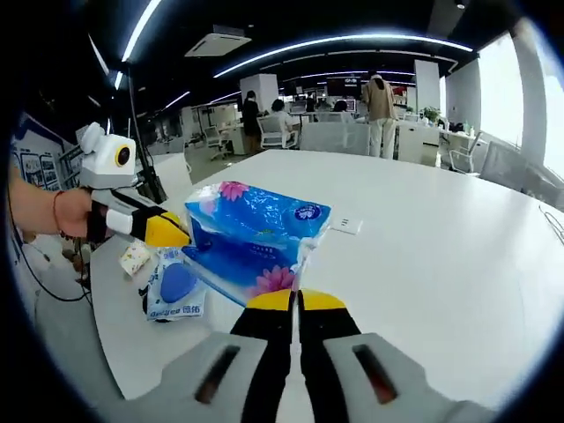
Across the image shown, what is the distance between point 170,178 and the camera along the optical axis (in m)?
1.766

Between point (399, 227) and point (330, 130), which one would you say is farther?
point (330, 130)

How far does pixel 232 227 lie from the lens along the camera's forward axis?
0.160m

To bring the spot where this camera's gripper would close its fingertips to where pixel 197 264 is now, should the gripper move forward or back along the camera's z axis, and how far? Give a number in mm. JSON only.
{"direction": "forward", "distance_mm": 32}

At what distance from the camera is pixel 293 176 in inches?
28.22

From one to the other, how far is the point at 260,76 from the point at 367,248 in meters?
5.696

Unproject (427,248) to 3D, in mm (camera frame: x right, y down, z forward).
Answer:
(287, 92, 309)

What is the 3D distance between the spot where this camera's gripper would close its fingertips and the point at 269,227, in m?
0.053

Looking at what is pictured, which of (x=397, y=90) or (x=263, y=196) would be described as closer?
(x=263, y=196)

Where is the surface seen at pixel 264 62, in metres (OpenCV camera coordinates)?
(-0.796, -4.138, 4.131)

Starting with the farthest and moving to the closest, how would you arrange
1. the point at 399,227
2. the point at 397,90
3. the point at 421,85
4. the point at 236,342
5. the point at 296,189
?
the point at 397,90 > the point at 421,85 > the point at 296,189 > the point at 399,227 > the point at 236,342

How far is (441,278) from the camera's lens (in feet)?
0.788

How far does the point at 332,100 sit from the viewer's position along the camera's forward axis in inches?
116.16

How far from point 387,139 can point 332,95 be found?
1398mm

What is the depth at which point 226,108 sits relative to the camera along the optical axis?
4880mm

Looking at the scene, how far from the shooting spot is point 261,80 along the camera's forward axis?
4.478 metres

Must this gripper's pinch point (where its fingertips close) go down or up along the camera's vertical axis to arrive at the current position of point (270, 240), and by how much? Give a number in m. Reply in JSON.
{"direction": "up", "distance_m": 0.029}

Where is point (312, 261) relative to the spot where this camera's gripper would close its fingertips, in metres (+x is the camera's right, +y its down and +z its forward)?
(0.026, 0.050, 0.210)

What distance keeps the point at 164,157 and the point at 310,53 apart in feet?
15.192

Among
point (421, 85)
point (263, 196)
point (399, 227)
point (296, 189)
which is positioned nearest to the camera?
point (263, 196)

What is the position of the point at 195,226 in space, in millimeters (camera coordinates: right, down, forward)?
(-96, 21, 165)

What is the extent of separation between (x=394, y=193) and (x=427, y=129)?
109.08 inches

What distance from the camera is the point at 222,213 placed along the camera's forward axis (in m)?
0.174

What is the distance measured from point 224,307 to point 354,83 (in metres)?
3.506

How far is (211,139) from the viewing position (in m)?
4.300

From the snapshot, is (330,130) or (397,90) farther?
(397,90)

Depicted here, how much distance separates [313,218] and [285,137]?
2.989 metres
